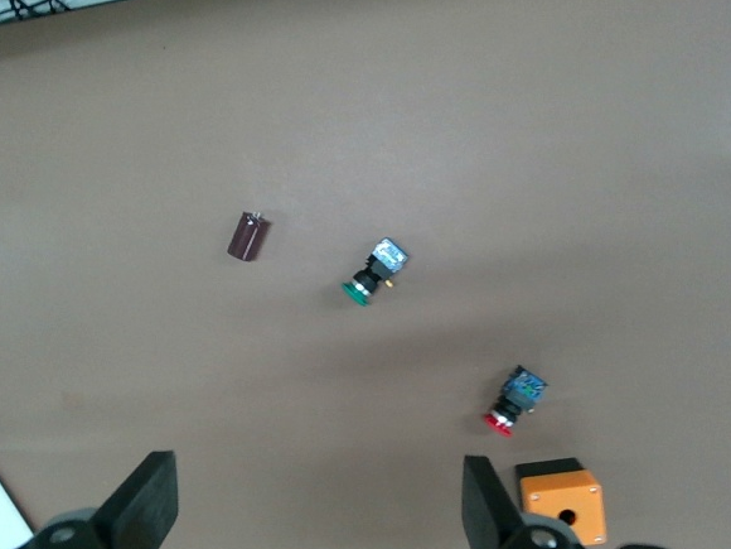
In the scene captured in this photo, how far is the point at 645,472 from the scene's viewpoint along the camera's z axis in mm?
586

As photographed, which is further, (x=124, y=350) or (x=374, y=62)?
(x=124, y=350)

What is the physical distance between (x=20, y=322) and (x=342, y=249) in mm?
420

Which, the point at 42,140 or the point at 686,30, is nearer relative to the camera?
the point at 686,30

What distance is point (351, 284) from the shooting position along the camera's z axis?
0.56 meters

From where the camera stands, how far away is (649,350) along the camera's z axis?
569mm

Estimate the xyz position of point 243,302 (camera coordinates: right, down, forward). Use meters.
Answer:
(-0.147, 0.034, 0.585)

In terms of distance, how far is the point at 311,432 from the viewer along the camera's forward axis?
23.64 inches

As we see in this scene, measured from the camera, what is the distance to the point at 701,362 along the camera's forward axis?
0.57m

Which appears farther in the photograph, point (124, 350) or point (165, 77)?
point (124, 350)

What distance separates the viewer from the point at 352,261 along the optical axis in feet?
1.88

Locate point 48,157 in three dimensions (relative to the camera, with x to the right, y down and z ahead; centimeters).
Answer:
(-38.0, -14.1, 57.6)

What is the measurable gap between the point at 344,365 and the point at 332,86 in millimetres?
323

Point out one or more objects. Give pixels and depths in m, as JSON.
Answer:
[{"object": "red button", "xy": [514, 401], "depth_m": 0.558}]

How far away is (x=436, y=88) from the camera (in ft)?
1.79

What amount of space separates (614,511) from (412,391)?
0.29m

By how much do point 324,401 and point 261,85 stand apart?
379 millimetres

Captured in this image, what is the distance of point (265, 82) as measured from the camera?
1.819 feet
